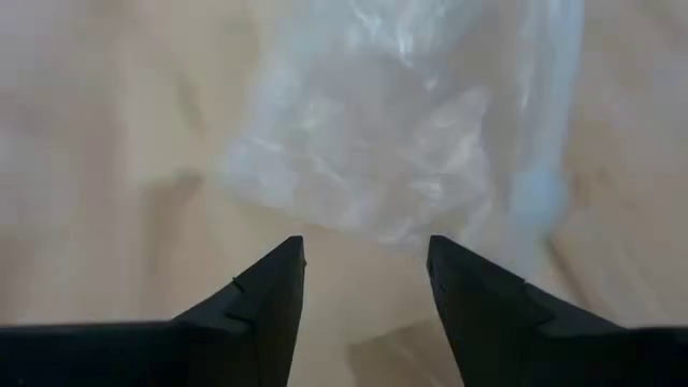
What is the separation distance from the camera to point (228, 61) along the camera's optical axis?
0.20 m

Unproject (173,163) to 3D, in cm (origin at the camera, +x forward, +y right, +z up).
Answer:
(17.9, -8.7, 1.4)

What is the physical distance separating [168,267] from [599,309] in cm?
18.5

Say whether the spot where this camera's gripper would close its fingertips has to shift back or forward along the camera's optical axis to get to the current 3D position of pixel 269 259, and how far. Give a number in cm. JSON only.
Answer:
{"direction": "back", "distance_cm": 2.5}

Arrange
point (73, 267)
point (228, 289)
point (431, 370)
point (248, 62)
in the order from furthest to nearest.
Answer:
point (248, 62) → point (73, 267) → point (431, 370) → point (228, 289)

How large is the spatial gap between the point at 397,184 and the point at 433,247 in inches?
2.63

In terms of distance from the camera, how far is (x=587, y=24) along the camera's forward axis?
19.8 cm

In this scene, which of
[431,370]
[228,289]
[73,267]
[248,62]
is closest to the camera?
[228,289]

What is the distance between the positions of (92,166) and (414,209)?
0.17m

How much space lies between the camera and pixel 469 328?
0.270 ft

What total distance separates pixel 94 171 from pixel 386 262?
156 mm

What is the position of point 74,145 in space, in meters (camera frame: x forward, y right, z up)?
(0.187, -0.145, 0.025)

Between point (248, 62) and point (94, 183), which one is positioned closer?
point (94, 183)

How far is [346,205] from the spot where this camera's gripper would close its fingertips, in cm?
5.8

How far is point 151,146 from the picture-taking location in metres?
0.18

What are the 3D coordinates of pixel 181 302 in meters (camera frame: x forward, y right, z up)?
(0.152, -0.071, -0.048)

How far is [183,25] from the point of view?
0.22 meters

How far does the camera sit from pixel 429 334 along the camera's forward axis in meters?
0.14

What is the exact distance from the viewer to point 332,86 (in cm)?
19.2

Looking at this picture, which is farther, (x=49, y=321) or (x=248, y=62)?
(x=248, y=62)

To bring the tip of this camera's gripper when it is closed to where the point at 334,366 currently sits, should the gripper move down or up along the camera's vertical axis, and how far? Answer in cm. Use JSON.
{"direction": "down", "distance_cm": 5.1}

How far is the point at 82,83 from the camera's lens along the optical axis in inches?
8.06

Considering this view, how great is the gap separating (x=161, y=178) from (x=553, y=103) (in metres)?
0.20

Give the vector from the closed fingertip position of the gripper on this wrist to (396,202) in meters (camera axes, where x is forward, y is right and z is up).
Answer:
(0.055, 0.014, 0.013)

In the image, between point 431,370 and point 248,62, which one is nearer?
point 431,370

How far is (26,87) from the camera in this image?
206 mm

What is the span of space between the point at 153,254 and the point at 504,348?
0.15 m
